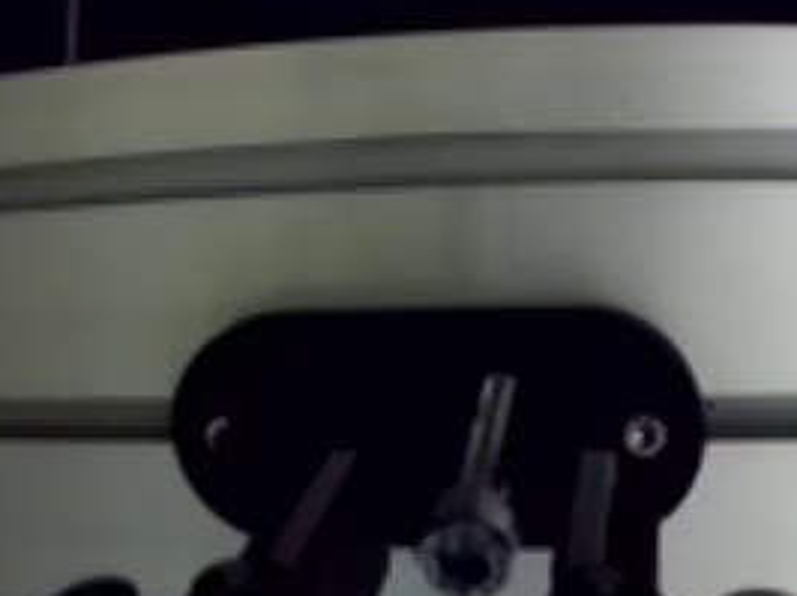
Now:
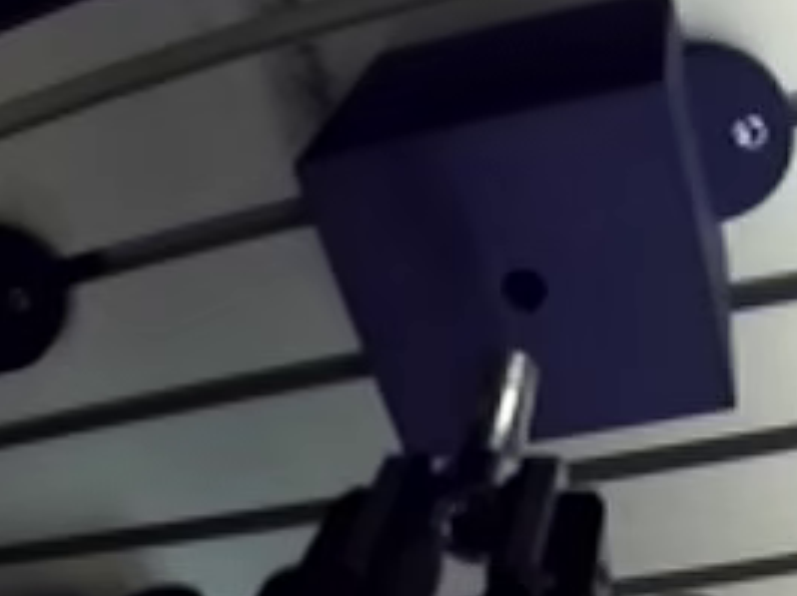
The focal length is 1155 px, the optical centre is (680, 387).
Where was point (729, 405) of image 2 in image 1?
out of view
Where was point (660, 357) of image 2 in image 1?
out of view
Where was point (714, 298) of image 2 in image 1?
out of view
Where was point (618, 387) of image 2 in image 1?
out of view
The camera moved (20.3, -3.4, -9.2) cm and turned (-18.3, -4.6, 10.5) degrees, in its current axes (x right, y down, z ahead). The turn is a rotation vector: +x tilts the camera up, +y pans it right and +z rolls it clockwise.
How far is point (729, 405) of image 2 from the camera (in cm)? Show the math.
Same point in image 1: out of view, so can't triangulate
Depth ≈ 24.4 cm
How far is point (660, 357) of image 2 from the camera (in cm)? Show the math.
Same point in image 1: out of view, so can't triangulate
Depth ≈ 23.7 cm
